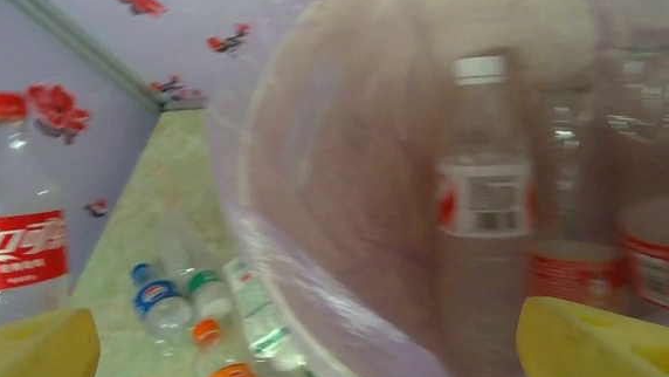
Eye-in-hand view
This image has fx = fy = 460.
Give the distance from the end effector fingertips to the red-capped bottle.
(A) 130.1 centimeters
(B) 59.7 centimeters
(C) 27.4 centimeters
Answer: (C)
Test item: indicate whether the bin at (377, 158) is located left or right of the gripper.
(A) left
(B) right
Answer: (B)
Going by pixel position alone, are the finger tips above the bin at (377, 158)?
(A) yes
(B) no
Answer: (B)
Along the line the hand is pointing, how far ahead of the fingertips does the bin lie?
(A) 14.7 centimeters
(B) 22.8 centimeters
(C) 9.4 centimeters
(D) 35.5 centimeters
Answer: (B)
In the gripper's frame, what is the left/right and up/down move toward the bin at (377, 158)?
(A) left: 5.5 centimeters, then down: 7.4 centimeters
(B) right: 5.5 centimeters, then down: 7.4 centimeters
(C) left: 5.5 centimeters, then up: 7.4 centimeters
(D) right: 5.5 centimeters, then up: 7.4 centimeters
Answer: (B)
